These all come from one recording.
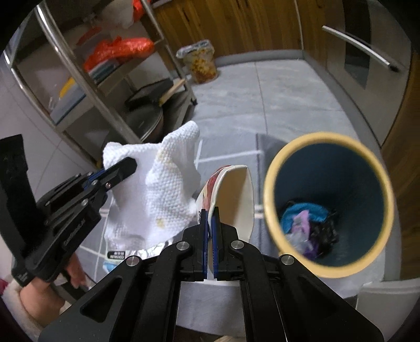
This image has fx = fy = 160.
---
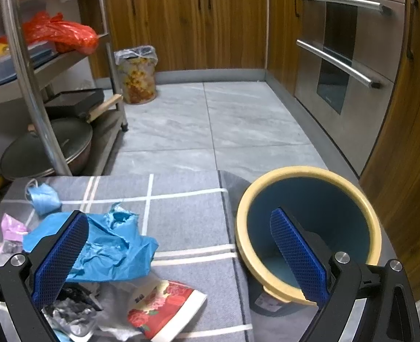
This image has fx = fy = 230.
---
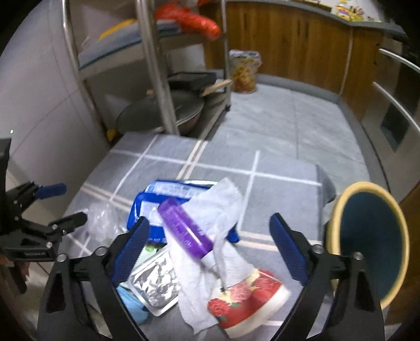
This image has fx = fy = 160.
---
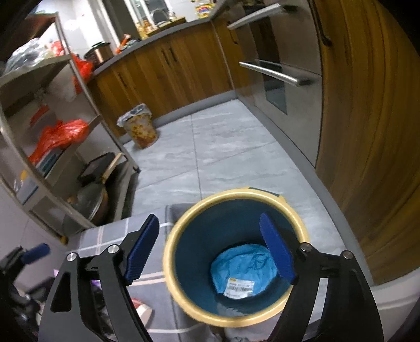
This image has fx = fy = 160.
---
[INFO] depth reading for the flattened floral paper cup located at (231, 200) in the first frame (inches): 6
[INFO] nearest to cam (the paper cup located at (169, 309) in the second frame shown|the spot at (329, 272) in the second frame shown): spot at (329, 272) in the second frame shown
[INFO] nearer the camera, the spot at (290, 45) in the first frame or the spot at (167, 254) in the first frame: spot at (167, 254) in the first frame
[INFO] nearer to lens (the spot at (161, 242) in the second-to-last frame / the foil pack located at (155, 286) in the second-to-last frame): foil pack located at (155, 286) in the second-to-last frame
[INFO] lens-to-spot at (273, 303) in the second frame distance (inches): 13
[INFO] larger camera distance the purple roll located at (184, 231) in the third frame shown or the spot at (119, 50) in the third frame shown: spot at (119, 50) in the third frame shown
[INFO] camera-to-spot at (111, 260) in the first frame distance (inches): 10
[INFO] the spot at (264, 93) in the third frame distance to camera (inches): 41
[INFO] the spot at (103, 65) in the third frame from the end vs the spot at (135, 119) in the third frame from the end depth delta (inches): 8
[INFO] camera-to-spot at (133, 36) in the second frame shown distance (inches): 46
